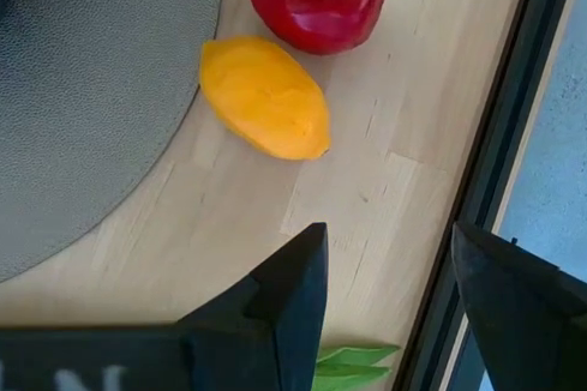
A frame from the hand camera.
> How wide is the orange-yellow fruit, for grasping purposes in centimetres? Leave out the unit.
4.7
> real length of the orange-yellow fruit in centimetres? Leave out the unit.
7.9
> From this vantage point, how far off is the orange-yellow fruit in centimetres? Leave out the unit.
18.7
